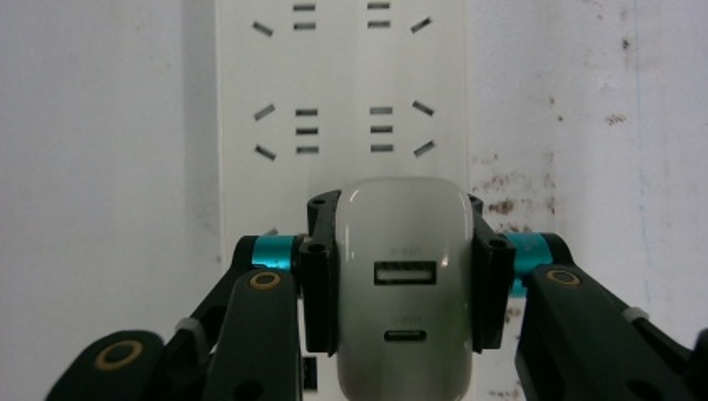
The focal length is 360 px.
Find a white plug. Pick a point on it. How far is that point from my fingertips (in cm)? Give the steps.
Where the fingertips would meet: pixel (381, 228), depth ≈ 11.2 cm
White plug: pixel (404, 216), depth ≈ 8.3 cm
Ahead = object depth - fingertip depth = 8.3 - 11.2 = -2.9 cm
Right of the fingertips ≈ 0.3 cm
Down from the fingertips ≈ -0.5 cm
Straight-line distance = √(ahead² + right² + down²) = √((-2.9)² + 0.3² + (-0.5)²) = 3.0 cm
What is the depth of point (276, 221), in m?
0.123
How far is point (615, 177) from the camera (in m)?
0.149
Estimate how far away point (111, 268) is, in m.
0.151
